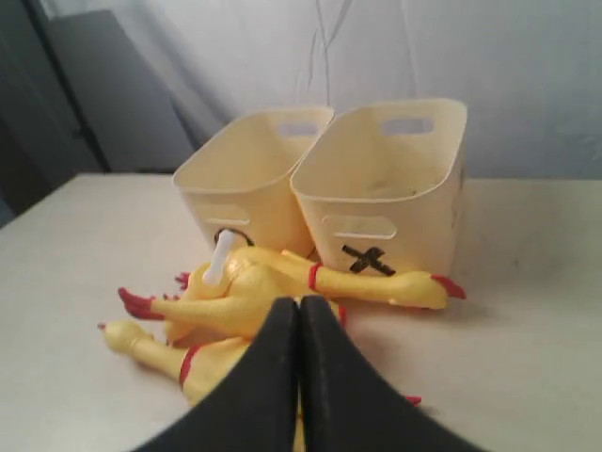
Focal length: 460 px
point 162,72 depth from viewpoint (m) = 1.14
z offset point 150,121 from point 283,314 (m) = 1.27
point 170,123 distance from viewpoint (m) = 1.33
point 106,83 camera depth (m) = 1.33
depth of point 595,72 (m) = 0.65
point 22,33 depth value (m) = 1.51
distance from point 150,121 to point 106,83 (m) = 0.16
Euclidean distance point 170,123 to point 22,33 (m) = 0.64
